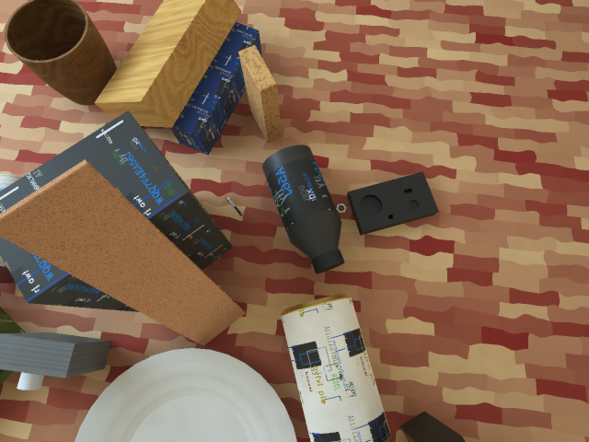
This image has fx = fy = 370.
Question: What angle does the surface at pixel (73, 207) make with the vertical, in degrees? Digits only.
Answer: 19

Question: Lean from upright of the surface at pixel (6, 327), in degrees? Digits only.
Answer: 0

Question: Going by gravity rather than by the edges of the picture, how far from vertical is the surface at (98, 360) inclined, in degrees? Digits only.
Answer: 0

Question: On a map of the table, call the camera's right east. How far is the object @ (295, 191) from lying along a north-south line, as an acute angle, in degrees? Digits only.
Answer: 20

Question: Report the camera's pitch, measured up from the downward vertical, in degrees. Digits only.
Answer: 15

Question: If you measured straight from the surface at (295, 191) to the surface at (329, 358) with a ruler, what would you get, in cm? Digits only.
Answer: 15

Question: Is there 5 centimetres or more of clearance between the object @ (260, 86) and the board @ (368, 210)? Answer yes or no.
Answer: Yes

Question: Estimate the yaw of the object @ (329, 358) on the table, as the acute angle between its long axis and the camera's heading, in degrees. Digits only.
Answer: 13

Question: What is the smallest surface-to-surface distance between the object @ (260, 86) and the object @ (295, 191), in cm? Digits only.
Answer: 4

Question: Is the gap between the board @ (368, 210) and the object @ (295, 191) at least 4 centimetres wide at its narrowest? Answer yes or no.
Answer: No

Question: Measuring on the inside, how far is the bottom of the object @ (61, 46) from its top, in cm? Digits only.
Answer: 8

